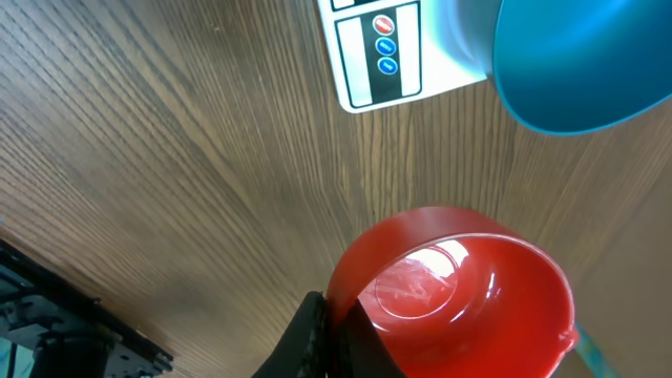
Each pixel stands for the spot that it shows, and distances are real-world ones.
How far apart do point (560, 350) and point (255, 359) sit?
561 mm

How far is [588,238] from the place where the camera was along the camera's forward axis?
562mm

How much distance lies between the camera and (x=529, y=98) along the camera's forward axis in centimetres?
21.7

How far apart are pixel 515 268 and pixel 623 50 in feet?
0.710

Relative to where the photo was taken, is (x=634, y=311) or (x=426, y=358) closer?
(x=426, y=358)

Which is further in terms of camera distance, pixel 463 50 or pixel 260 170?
pixel 260 170

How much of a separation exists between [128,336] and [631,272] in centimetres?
75.9

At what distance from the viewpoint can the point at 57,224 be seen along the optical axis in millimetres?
288

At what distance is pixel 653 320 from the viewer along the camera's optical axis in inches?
21.59

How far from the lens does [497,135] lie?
0.344 metres

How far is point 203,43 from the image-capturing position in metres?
0.221

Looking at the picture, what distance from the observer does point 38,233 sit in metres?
0.290

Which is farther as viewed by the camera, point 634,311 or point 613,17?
point 634,311

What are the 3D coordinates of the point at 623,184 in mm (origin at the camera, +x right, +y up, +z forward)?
(398, 8, 470)

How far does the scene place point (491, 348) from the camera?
0.348 ft

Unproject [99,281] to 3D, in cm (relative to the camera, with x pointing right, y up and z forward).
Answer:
(-24.6, -9.5, 34.9)

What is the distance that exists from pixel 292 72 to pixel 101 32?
11.9 centimetres
